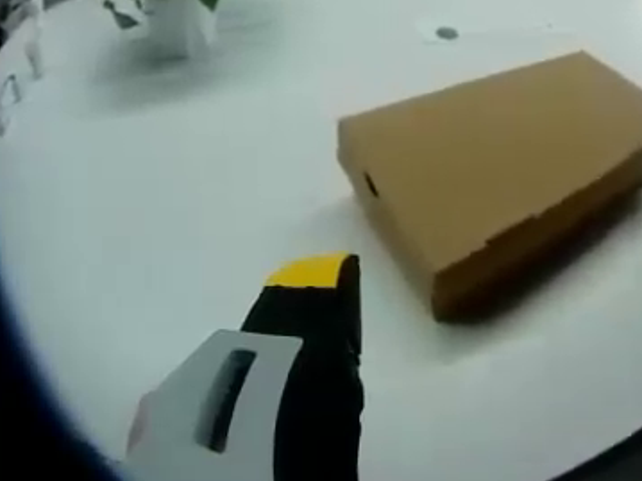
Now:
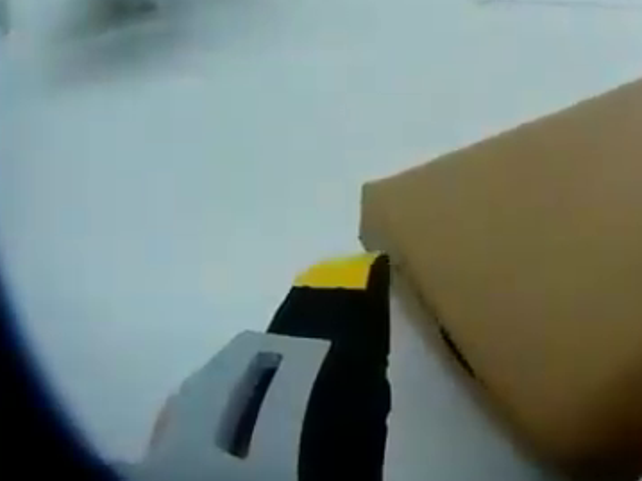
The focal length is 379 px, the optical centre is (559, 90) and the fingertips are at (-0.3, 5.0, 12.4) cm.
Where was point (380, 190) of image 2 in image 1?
[350, 123]
